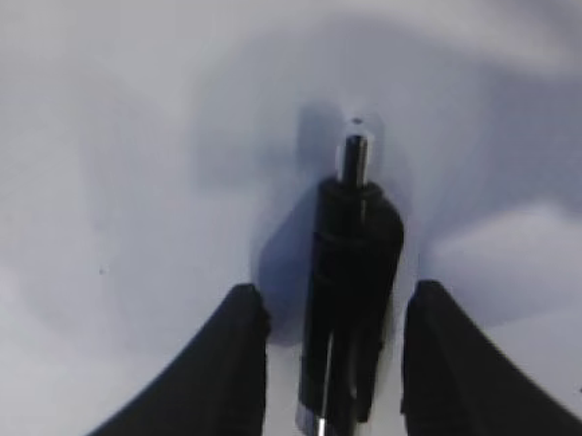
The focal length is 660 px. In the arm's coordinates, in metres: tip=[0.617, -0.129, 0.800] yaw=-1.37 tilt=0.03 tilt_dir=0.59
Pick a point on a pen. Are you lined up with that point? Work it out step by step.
Pen: pixel (357, 243)
Where the gripper would land: (331, 302)
Offset right in the picture ≈ 0.005 m
Offset up in the picture ≈ 0.014 m
Picture right, in the arm's axes = (cos(yaw), sin(yaw)) = (cos(-1.37), sin(-1.37)) = (0.199, -0.980)
Picture up, in the arm's axes = (-sin(yaw), cos(yaw)) = (0.980, 0.199)
Move = offset right × picture right + offset up × picture up = 0.005 × (0.199, -0.980) + 0.014 × (0.980, 0.199) = (0.015, -0.002) m
Target = tip + move = (0.617, -0.129) + (0.015, -0.002) = (0.632, -0.131) m
Length of the move = √(0.015² + (-0.002)²) = 0.015 m
Lined up (within 0.02 m)? 0.015 < 0.02, so yes
